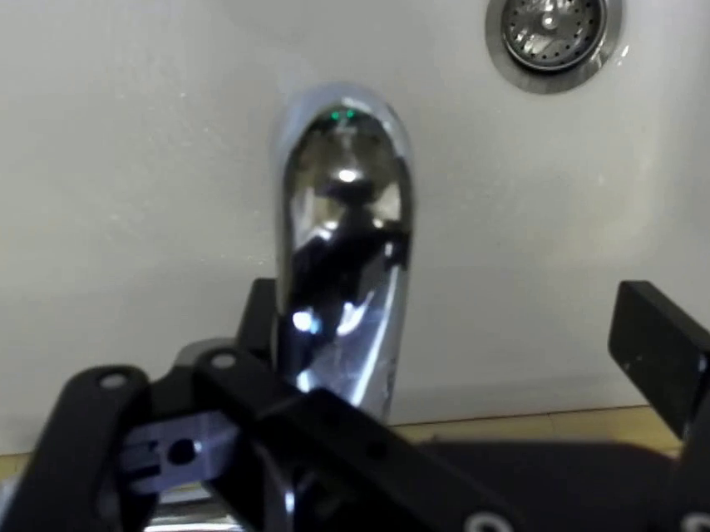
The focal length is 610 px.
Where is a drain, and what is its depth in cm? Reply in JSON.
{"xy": [554, 13], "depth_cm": 47.8}
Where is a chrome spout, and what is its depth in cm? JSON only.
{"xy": [337, 285], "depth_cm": 14.6}
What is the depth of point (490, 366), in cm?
43.5
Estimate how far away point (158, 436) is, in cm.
11.1
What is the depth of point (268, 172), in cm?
49.2
